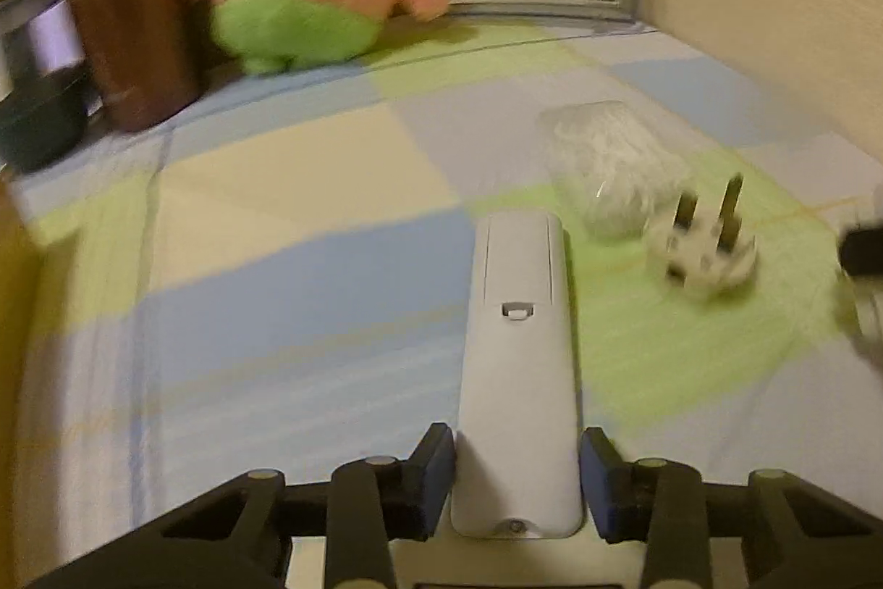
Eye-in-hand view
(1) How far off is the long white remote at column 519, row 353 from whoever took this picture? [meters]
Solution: 0.178 meters
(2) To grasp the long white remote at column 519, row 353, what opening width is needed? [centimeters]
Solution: 3.8 centimeters
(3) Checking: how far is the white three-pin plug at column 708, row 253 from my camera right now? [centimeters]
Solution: 21.3 centimeters
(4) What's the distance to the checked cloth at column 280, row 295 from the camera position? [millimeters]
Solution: 224 millimeters
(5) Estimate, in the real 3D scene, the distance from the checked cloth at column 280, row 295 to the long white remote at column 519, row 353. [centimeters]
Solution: 11.7 centimeters
